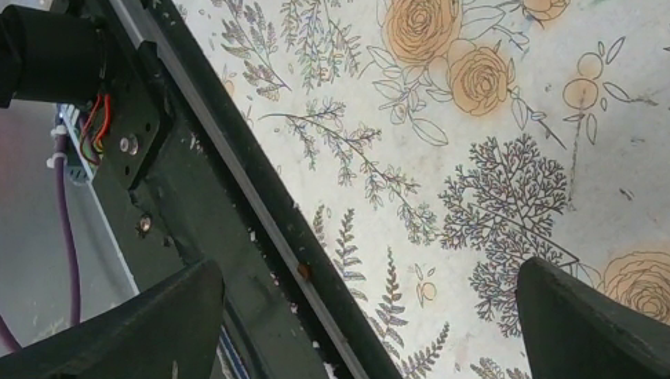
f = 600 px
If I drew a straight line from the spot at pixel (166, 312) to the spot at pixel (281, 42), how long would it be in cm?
23.2
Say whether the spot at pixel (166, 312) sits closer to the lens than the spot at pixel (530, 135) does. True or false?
True
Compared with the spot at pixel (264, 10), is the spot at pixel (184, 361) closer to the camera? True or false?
True
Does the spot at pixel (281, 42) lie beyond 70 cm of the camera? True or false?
False
